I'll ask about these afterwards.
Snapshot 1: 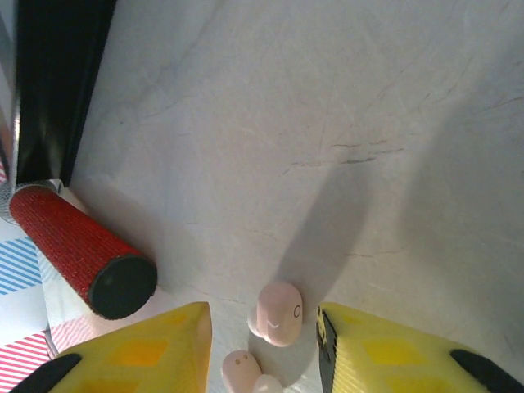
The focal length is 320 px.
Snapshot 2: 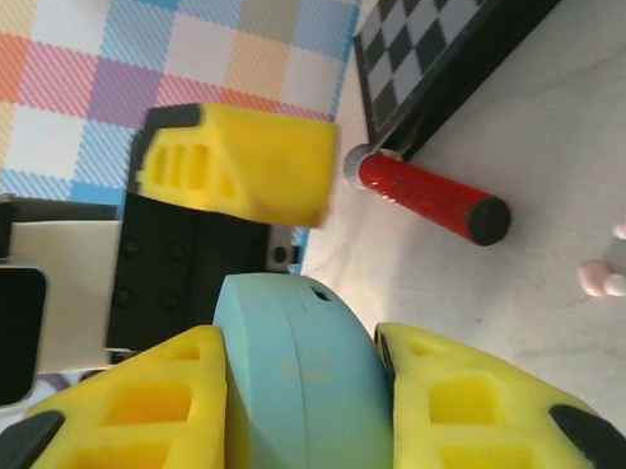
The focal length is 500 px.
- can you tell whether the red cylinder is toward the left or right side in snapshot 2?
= right
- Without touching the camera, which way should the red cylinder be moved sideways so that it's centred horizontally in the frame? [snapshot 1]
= right
